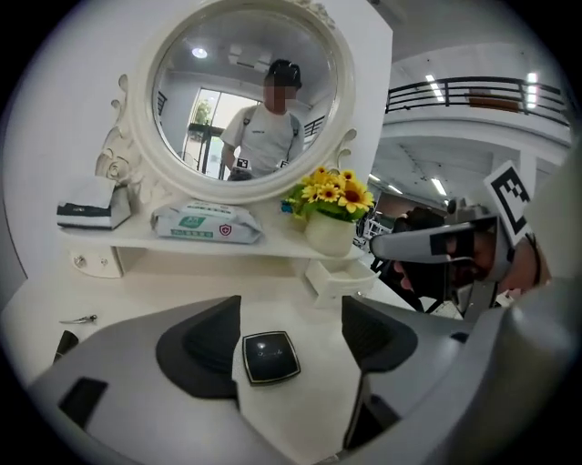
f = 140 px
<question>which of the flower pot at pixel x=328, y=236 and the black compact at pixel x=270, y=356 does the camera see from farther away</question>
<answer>The flower pot.</answer>
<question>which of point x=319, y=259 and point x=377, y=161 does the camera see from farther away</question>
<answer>Point x=377, y=161.</answer>
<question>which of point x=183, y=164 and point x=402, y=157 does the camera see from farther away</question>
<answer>Point x=402, y=157.</answer>
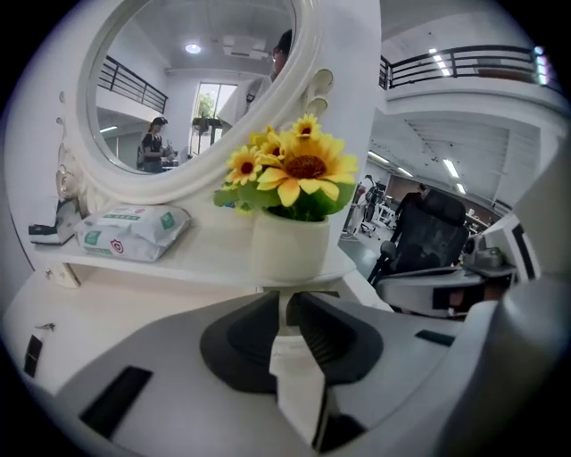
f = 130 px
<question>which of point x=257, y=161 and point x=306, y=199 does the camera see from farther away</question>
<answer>Point x=306, y=199.</answer>
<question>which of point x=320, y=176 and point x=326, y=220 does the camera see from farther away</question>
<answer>Point x=326, y=220.</answer>
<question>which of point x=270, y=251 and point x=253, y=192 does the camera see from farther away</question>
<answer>Point x=270, y=251.</answer>
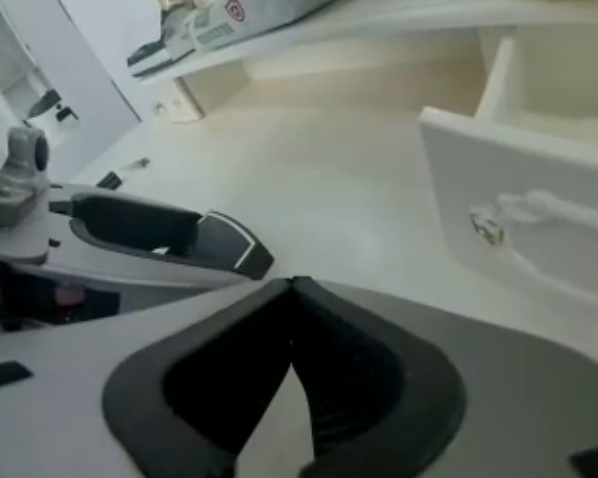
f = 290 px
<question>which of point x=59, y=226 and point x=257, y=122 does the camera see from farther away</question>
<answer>Point x=257, y=122.</answer>
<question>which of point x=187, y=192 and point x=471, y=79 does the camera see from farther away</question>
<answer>Point x=187, y=192.</answer>
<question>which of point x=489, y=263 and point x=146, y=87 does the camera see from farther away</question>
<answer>Point x=146, y=87.</answer>
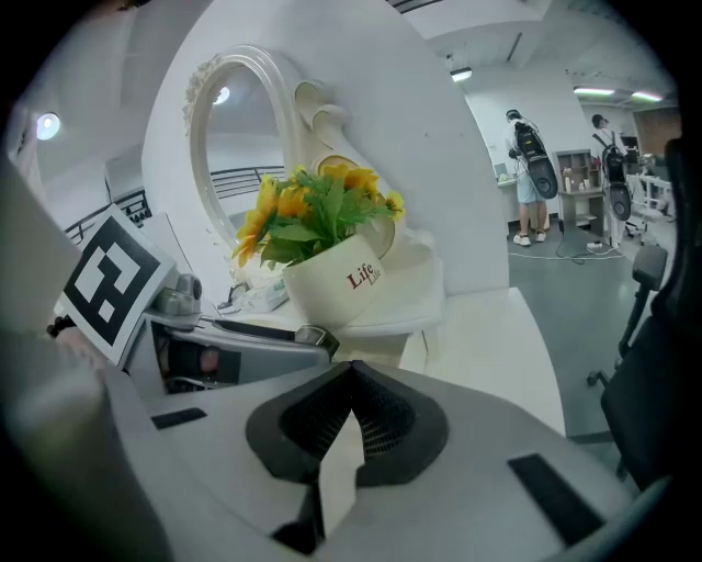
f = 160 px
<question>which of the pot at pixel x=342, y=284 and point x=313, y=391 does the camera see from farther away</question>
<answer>The pot at pixel x=342, y=284.</answer>
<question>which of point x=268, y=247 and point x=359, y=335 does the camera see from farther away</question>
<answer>Point x=268, y=247.</answer>
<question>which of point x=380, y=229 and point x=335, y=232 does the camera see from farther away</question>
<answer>Point x=380, y=229.</answer>
